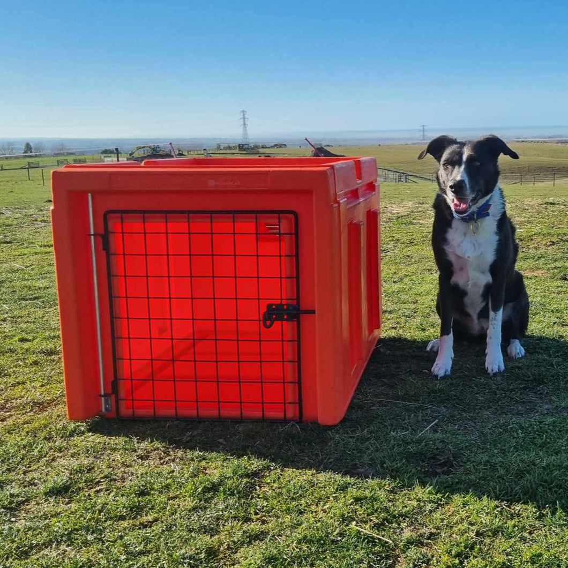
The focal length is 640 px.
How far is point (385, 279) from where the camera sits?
6.43m

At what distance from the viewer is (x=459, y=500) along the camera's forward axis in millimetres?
2473

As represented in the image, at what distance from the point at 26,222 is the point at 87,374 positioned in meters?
8.45

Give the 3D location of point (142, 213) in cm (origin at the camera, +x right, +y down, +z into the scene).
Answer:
(-70, -35, 317)

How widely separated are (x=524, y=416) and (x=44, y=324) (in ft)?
12.0

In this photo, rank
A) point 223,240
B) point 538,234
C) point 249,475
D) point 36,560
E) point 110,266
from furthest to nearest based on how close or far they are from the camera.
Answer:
point 538,234, point 223,240, point 110,266, point 249,475, point 36,560

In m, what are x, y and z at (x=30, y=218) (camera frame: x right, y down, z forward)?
(-4.50, -1.15, 11.33)

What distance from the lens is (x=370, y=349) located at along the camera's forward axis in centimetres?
421

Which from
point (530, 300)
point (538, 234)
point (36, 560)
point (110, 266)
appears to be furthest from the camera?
point (538, 234)

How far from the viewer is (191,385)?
11.3 feet

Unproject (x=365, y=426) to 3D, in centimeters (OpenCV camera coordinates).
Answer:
(41, 71, 317)

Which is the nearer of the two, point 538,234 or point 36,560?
point 36,560

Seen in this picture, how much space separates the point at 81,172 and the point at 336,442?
177 centimetres

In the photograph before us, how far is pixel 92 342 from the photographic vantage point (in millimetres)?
3320

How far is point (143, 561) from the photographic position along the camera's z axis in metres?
2.18

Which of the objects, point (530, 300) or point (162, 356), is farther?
point (530, 300)

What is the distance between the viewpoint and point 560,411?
330 centimetres

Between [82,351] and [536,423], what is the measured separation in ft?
7.56

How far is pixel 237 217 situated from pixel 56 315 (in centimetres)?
284

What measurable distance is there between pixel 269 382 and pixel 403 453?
0.77 meters

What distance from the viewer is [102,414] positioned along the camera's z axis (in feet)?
11.1

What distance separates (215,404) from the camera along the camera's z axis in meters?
3.37

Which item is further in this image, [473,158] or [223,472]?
[473,158]
